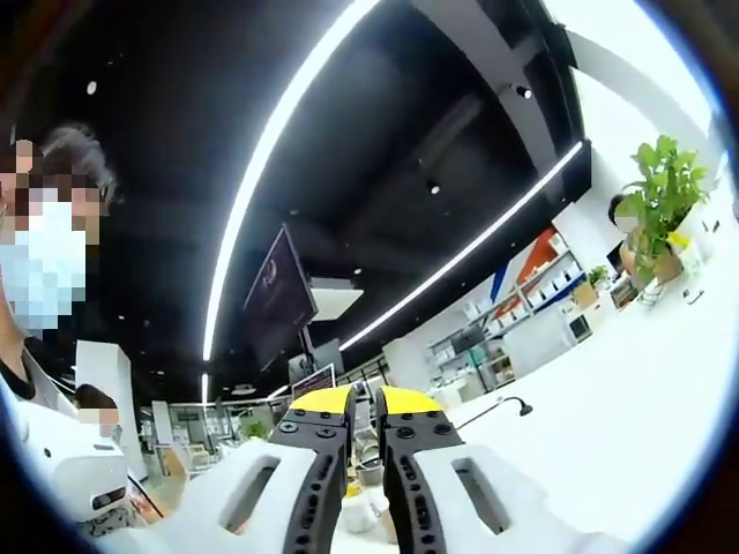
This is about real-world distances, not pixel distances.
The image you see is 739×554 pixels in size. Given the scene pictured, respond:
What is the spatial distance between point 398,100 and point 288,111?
1.09 metres

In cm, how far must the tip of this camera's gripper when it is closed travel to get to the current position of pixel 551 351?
142.9

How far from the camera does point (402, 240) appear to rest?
3754 mm

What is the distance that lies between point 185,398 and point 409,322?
6.82 meters

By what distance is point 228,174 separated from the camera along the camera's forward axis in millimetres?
2038

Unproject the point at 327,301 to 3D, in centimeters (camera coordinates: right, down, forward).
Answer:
(-65.8, 34.0, 382.5)

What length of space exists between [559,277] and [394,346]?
4.28 metres

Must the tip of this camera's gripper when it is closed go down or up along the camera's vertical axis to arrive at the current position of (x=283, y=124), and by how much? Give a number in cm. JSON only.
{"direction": "up", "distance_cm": 153.5}

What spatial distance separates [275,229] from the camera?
9.333 feet

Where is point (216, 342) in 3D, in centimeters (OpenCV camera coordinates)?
(-324.6, 131.9, 434.8)

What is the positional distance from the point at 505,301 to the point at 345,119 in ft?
15.67

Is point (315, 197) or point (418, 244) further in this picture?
point (418, 244)

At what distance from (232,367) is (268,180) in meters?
5.25

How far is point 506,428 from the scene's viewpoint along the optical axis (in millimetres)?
456

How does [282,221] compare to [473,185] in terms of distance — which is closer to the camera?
[282,221]

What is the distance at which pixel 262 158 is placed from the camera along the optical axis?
2.07 metres

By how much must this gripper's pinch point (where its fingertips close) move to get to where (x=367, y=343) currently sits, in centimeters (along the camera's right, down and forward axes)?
(-3.8, 152.1, 583.3)

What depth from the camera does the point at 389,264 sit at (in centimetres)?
413.3

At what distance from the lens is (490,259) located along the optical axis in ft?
16.24

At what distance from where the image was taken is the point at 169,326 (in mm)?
3424

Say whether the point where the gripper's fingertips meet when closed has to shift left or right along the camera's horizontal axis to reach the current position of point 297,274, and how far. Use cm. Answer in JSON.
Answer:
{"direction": "left", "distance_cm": 59.9}

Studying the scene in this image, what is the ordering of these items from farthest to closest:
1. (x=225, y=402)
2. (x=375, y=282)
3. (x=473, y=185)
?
(x=225, y=402), (x=375, y=282), (x=473, y=185)

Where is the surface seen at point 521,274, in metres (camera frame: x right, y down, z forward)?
(3.438, -0.142, 4.728)

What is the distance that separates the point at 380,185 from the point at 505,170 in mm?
2045

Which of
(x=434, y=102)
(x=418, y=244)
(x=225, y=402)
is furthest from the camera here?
(x=225, y=402)

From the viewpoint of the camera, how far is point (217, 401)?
5.02m

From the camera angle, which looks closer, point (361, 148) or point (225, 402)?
point (361, 148)
